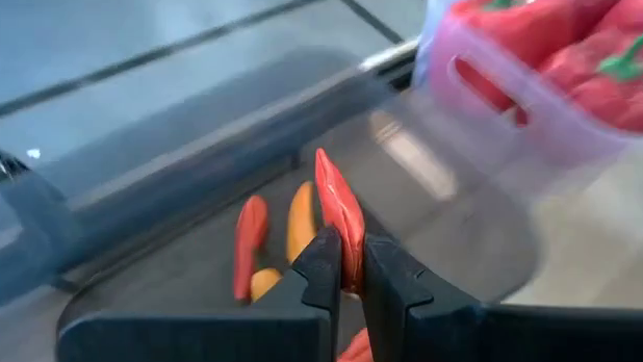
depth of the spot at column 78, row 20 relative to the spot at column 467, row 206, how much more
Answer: 1419 millimeters
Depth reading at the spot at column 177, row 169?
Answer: 193 millimeters
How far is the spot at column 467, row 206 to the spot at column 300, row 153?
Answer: 115 millimeters
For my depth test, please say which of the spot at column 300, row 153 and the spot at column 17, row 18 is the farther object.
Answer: the spot at column 17, row 18
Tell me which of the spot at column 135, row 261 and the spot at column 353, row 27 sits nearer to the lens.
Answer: the spot at column 135, row 261
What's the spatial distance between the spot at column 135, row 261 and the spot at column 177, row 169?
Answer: 56 millimeters
